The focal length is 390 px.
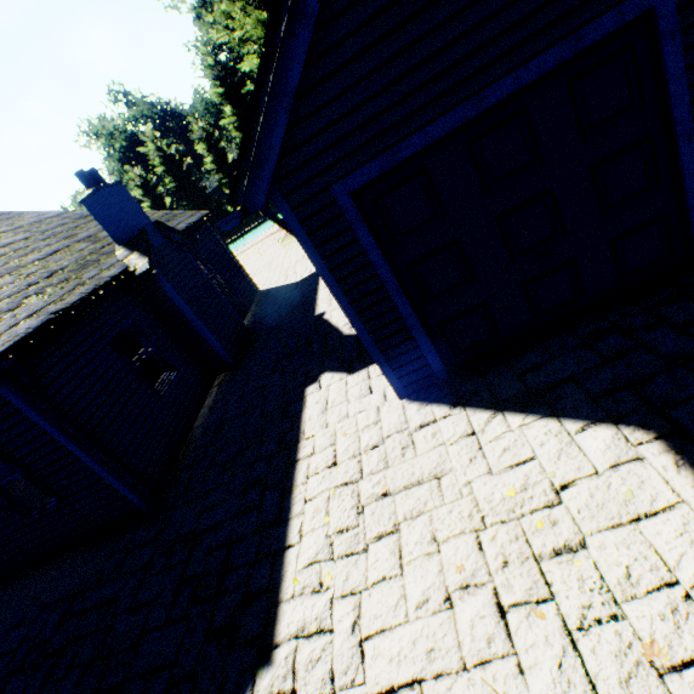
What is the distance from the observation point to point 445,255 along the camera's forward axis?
4662mm

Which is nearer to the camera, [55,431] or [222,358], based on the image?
[55,431]

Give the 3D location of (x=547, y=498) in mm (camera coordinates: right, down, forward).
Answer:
(1779, 1334, 3582)

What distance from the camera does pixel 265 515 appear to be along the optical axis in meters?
5.27

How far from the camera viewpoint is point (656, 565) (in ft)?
9.37

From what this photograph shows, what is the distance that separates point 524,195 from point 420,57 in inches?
71.7

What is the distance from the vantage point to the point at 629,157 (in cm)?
417

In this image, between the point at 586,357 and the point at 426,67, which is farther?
the point at 586,357

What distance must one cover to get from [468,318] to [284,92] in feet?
11.0

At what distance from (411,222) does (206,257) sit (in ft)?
33.2

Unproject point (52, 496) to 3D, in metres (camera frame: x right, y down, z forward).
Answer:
(-5.47, 2.76, 7.13)

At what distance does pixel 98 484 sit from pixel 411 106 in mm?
7234

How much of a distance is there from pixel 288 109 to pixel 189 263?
8023mm

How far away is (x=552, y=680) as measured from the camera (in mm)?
2684

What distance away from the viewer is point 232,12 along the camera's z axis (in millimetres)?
30291

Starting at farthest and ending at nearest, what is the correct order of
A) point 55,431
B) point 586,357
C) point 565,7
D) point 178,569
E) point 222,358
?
1. point 222,358
2. point 55,431
3. point 178,569
4. point 586,357
5. point 565,7

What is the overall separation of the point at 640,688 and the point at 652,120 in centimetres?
482

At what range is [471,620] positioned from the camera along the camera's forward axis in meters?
3.17

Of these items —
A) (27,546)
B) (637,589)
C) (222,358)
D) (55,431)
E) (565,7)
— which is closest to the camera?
(637,589)

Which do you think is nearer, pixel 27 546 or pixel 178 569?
pixel 178 569

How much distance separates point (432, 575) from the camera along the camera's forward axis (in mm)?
3572

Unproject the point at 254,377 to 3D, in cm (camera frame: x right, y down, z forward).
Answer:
(-217, 70, 900)

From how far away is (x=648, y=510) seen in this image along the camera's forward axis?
3.13m
